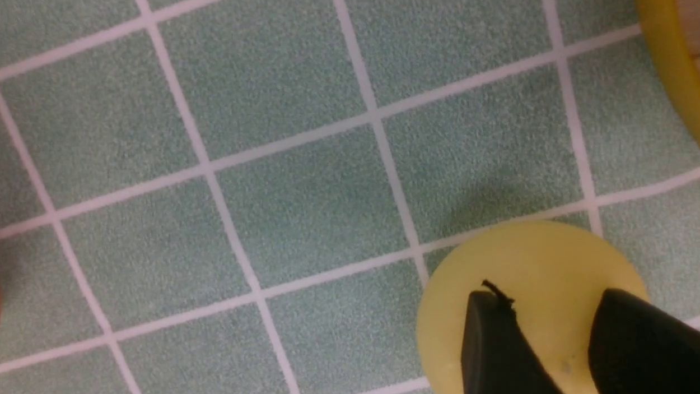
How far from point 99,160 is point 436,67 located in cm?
9.5

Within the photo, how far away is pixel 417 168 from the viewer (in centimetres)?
13.7

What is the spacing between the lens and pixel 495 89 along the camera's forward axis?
0.131 m

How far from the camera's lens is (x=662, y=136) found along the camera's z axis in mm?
131

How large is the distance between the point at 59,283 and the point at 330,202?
0.085 meters

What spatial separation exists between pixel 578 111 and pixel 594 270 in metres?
0.042

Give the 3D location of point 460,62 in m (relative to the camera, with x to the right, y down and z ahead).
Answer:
(0.028, -0.034, 0.130)

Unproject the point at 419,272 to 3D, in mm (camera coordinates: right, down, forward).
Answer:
(20, 21, 144)

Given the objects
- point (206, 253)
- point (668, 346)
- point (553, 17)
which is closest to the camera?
point (668, 346)

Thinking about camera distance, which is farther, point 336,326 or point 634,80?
point 336,326

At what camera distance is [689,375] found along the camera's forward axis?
0.085 m

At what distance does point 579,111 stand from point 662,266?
1.95 inches

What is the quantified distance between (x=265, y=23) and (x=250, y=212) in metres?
0.051

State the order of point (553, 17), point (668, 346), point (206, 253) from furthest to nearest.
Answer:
1. point (206, 253)
2. point (553, 17)
3. point (668, 346)

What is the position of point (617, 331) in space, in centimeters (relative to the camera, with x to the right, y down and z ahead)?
(5.4, 2.7, 10.2)

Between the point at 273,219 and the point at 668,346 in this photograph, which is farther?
the point at 273,219

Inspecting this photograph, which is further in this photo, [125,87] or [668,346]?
[125,87]

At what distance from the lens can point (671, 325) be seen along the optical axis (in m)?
0.098

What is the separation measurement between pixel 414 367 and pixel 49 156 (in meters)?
0.121

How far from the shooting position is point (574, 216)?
0.451 feet

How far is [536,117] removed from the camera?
0.433ft

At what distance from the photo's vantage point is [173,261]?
0.147m

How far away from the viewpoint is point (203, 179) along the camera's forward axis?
0.141 metres
